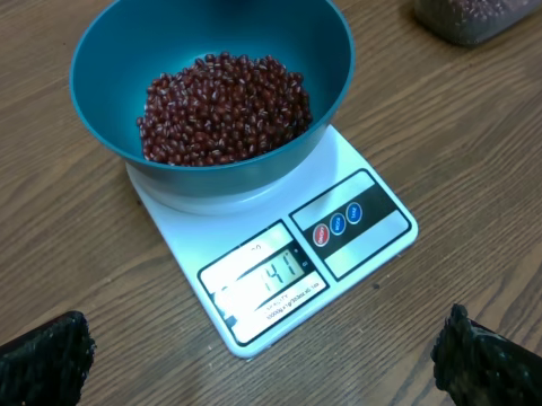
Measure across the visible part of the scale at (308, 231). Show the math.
True span ~ 15.0 cm
Opposite edges: (180, 266), (361, 158)
Apparent span = sqrt((361 - 180)**2 + (266 - 158)**2) = 211 px
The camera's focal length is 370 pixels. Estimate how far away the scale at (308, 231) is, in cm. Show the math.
Distance = focal length * true span / apparent span = 370 * 15.0 / 211 = 26.3 cm
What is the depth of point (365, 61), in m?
0.350
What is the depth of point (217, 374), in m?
0.229
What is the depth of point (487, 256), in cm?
25.8
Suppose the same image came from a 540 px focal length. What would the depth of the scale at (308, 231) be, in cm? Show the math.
Distance = focal length * true span / apparent span = 540 * 15.0 / 211 = 38.4 cm
